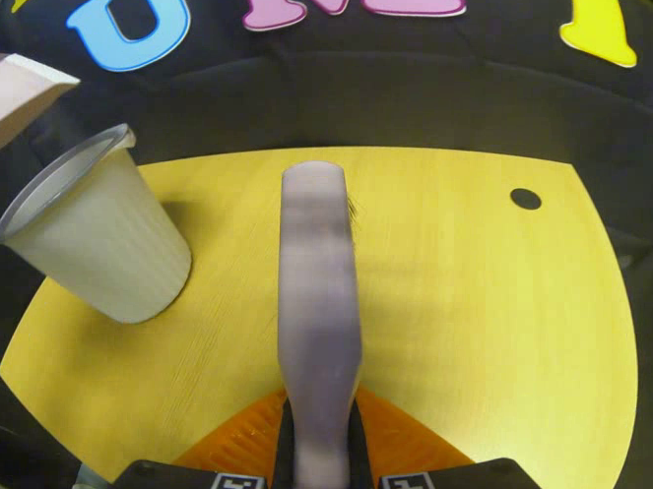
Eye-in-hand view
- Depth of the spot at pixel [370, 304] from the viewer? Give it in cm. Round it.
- Roughly 36 cm
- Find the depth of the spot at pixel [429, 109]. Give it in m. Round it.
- Roughly 0.49 m
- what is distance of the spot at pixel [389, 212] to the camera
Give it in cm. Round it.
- Roughly 46 cm
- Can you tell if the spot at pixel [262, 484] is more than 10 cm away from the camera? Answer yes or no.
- No
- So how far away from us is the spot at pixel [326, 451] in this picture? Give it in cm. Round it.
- Roughly 9 cm
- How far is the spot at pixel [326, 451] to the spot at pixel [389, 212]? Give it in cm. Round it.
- Roughly 40 cm
